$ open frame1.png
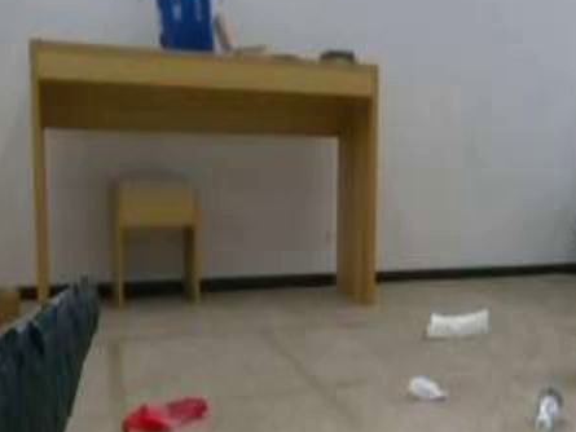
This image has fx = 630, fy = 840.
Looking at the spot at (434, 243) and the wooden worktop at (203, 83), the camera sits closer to the wooden worktop at (203, 83).
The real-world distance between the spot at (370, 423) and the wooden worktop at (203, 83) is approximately 4.5 ft.
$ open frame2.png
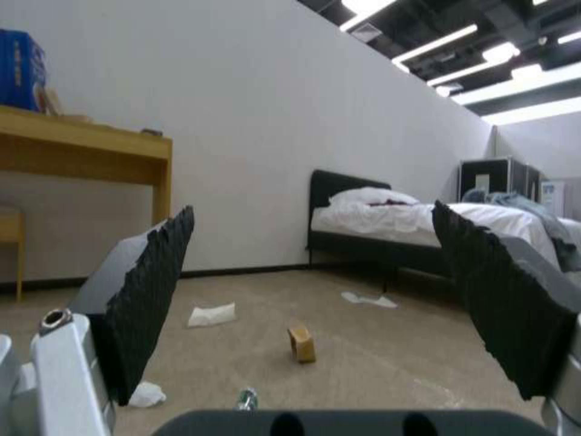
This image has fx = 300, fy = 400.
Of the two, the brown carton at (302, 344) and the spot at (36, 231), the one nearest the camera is the brown carton at (302, 344).
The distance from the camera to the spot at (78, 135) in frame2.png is 5.3 ft.
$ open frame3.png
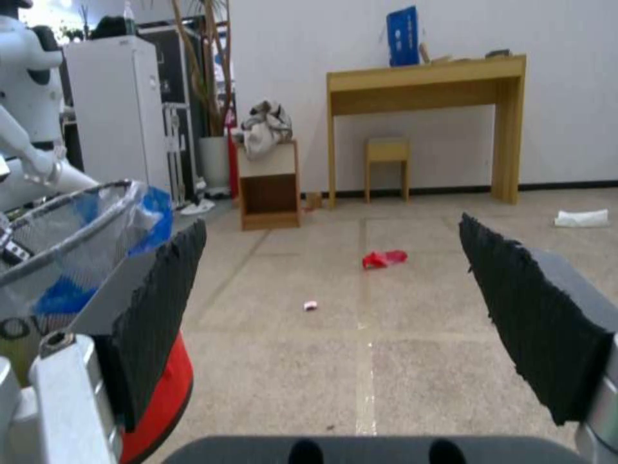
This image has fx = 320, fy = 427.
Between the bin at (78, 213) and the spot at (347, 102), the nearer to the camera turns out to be the bin at (78, 213).
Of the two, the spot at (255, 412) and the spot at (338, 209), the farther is the spot at (338, 209).
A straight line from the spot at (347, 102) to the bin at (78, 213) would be 7.7 ft long.
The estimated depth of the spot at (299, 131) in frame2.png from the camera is 10.1 ft.
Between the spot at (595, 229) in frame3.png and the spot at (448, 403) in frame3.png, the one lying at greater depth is the spot at (595, 229) in frame3.png.
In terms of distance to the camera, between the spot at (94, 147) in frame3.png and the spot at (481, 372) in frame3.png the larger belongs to the spot at (94, 147) in frame3.png.
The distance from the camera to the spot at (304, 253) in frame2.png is 10.3 ft.
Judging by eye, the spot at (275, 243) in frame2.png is 9.5 ft from the camera.
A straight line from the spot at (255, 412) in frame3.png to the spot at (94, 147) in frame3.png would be 7.7 ft long.
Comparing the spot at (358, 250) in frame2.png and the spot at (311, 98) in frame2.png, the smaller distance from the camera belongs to the spot at (358, 250) in frame2.png.
